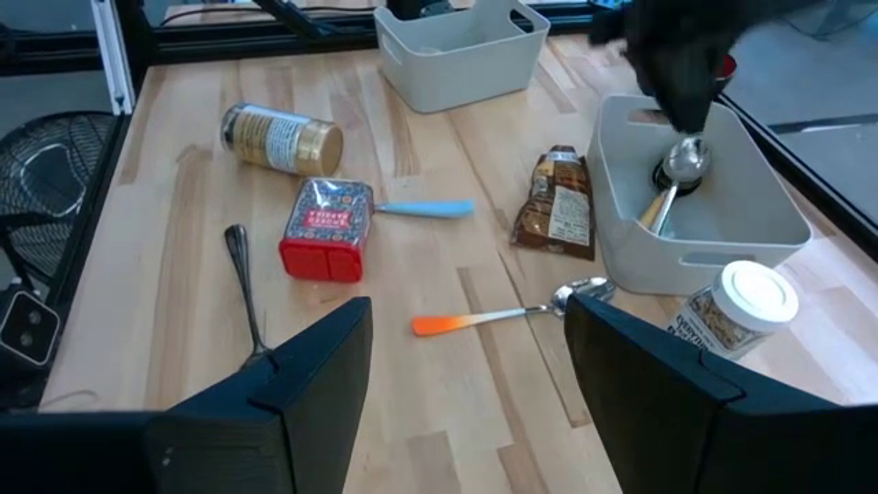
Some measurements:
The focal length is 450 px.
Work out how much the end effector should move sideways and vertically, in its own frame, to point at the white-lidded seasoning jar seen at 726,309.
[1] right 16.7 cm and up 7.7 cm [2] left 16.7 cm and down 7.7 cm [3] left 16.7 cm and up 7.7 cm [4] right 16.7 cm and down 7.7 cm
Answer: 4
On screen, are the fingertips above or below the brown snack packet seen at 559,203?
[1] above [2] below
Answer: 2
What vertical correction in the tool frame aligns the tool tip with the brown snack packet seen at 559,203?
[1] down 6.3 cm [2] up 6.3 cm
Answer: 1
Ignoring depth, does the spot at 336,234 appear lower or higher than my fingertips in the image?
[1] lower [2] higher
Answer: 2
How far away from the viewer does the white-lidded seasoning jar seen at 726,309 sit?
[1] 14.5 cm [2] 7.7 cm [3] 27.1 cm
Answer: 3
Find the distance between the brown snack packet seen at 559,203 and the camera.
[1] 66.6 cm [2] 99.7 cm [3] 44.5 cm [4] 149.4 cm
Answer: 3
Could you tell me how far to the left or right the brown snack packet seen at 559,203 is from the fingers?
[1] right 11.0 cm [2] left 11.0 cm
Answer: 1
